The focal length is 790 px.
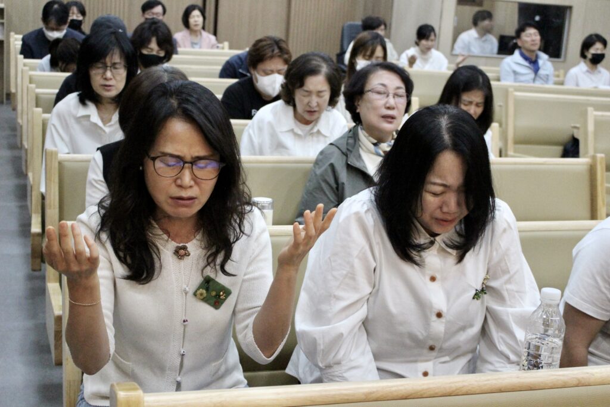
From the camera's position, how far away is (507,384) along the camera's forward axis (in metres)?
1.30

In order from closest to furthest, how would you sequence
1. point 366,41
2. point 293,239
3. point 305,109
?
1. point 293,239
2. point 305,109
3. point 366,41

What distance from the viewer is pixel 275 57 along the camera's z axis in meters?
4.49

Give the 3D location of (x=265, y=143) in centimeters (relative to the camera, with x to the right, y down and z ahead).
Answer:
(-19, -29, 379)

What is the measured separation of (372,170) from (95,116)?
142cm

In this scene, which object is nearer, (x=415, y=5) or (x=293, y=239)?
(x=293, y=239)

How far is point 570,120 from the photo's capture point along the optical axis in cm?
555

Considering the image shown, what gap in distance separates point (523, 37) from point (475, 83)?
5027 mm

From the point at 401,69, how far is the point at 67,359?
182 cm

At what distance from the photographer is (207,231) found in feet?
5.93

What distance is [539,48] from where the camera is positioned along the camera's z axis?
1041 cm

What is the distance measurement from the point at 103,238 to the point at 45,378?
1555 mm

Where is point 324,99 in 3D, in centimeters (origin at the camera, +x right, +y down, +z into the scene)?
(10, -50, 377)

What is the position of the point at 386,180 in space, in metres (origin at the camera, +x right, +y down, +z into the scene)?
(0.20, -0.05, 1.91)

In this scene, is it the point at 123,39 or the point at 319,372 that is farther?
the point at 123,39

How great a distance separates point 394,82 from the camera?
3156mm

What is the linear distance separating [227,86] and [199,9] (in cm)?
451

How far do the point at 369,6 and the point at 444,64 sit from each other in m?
2.66

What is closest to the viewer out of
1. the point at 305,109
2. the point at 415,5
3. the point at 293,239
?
the point at 293,239

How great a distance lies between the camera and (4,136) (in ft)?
25.1

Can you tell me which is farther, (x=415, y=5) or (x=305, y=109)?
(x=415, y=5)

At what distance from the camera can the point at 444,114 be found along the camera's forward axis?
6.15ft

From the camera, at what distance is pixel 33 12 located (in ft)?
32.6
